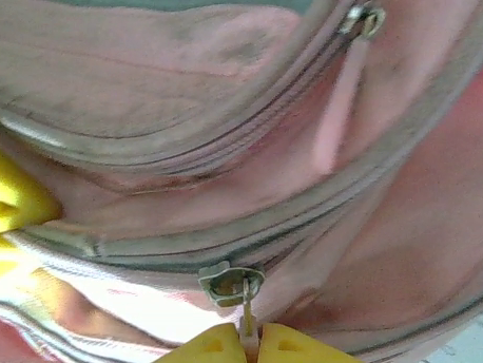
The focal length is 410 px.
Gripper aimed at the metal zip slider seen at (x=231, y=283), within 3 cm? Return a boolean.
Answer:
True
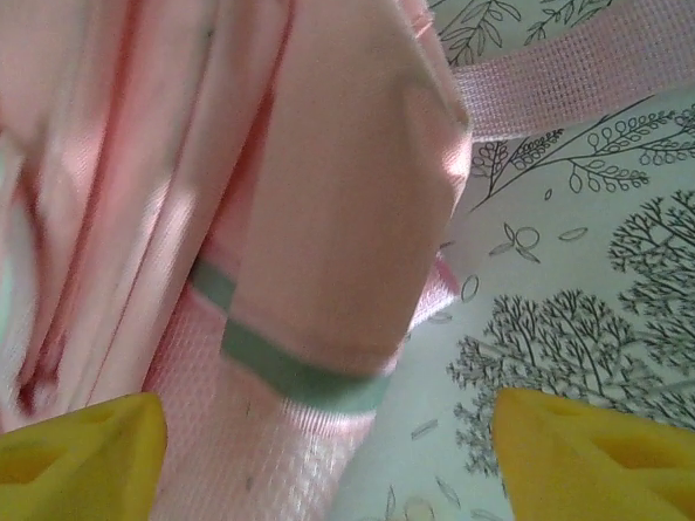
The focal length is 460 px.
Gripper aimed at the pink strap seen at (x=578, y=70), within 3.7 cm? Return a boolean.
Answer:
False
